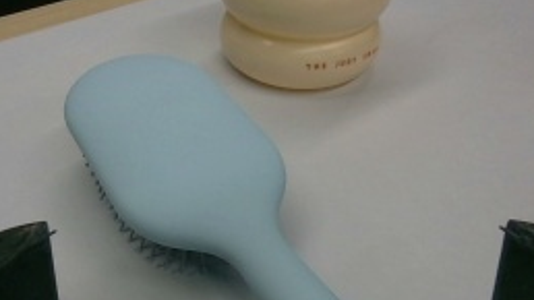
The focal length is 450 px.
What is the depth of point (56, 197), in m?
0.21
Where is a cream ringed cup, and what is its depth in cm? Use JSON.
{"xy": [307, 17], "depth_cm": 23.7}
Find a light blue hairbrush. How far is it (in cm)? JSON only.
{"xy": [183, 150], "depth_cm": 17.7}
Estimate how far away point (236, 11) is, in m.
0.25
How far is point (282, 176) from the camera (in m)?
0.18
